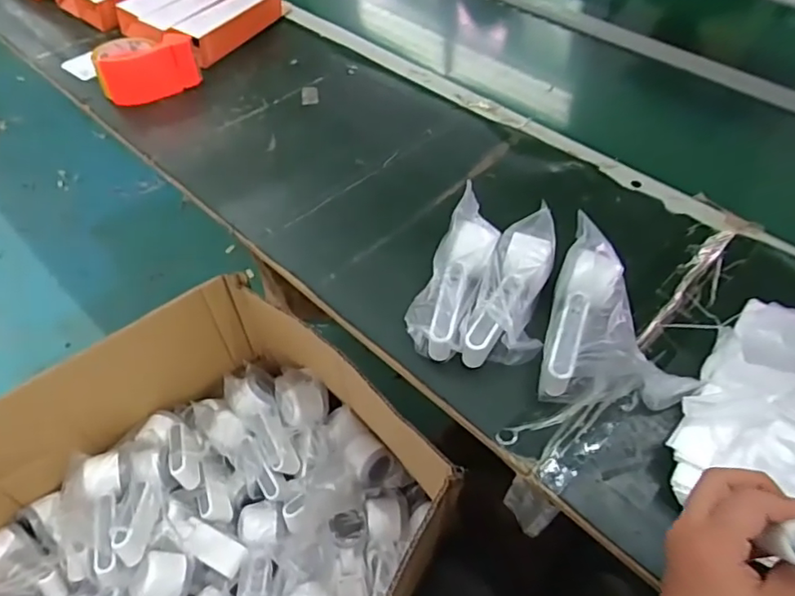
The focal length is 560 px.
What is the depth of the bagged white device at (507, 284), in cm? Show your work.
Edges: (542, 201), (518, 364)
Actual size ~ 17.0 cm
Size in pixels = sqrt((542 - 518)**2 + (364 - 201)**2) = 165 px
Depth = focal length * actual size / size in pixels = 560 * 17.0 / 165 = 57.7 cm
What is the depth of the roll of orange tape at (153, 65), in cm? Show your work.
Edges: (98, 81), (192, 51)
Actual size ~ 15.5 cm
Size in pixels = sqrt((192 - 98)**2 + (81 - 51)**2) = 99 px
Depth = focal length * actual size / size in pixels = 560 * 15.5 / 99 = 87.7 cm
